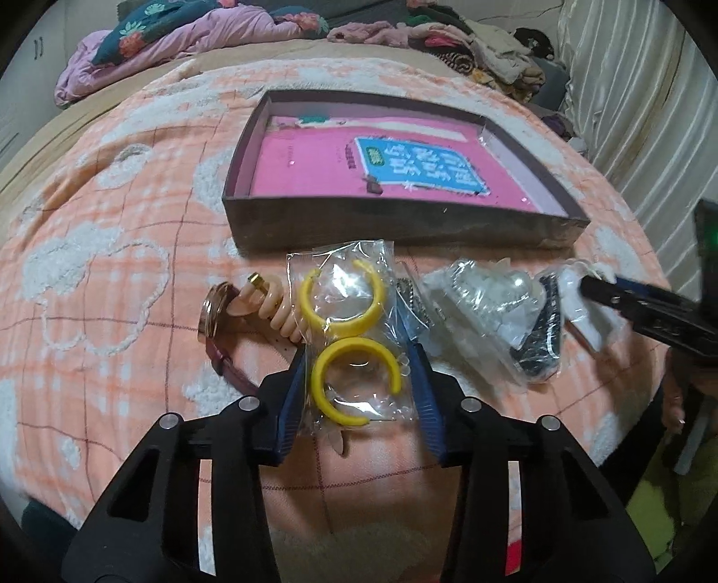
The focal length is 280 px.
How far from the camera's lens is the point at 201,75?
0.447 m

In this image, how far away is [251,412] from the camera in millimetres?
71

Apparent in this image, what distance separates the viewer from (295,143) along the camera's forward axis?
9.45 inches

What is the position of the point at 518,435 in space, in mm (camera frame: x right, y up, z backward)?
(48, -44, -63)

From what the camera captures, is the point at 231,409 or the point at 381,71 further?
the point at 381,71

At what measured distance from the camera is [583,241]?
0.769 ft

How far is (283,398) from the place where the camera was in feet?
0.266

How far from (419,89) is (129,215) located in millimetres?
581

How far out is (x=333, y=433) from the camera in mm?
115

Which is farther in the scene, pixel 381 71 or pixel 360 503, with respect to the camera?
pixel 381 71

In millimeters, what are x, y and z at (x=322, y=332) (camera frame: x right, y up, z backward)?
(-15, -20, -115)

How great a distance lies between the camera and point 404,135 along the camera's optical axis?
28.5 centimetres

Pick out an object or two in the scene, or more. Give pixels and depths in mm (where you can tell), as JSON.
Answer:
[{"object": "dark shallow box", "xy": [404, 233], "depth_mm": 171}, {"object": "peach coil bracelet", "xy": [273, 292]}, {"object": "curtain", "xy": [637, 90]}]

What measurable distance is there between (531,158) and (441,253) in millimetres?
211

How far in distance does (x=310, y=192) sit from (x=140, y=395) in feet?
0.581

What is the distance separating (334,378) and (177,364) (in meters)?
0.084

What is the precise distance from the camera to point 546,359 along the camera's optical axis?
135mm

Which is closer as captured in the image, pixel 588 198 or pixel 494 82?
pixel 588 198
